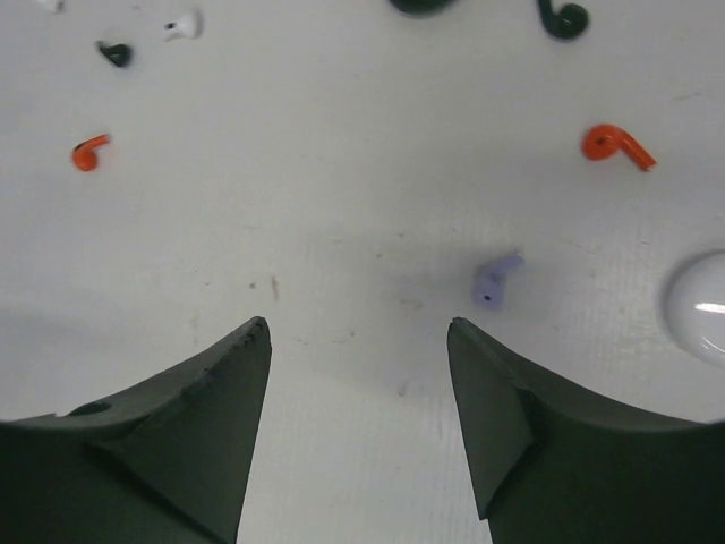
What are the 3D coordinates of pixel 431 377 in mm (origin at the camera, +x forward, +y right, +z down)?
(240, 36, 56)

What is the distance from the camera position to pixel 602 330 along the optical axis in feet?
0.684

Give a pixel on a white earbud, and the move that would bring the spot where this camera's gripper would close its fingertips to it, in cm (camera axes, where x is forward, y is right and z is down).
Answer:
(182, 23), offset (13.3, -11.6, -18.1)

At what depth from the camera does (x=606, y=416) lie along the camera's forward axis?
7.0 cm

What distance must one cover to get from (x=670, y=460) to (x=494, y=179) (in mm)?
191

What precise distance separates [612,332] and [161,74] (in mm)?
313

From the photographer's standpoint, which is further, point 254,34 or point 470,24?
point 254,34

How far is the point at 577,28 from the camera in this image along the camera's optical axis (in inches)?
7.90

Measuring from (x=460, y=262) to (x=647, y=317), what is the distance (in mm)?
89

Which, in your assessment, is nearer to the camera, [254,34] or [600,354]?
[600,354]

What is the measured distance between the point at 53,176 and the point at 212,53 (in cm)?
16.7

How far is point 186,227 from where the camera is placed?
11.53 inches

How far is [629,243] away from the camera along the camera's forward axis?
203mm

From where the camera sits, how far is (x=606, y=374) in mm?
209

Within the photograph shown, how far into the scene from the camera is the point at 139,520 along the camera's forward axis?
0.068 m

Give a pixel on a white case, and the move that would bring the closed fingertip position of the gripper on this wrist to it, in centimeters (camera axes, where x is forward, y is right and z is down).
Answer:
[701, 306], offset (4.4, 15.1, -0.4)

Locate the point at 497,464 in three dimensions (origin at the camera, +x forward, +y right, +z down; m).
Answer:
(0.098, 0.030, 0.042)

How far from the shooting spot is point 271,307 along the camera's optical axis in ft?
0.896

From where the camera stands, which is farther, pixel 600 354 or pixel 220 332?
pixel 220 332
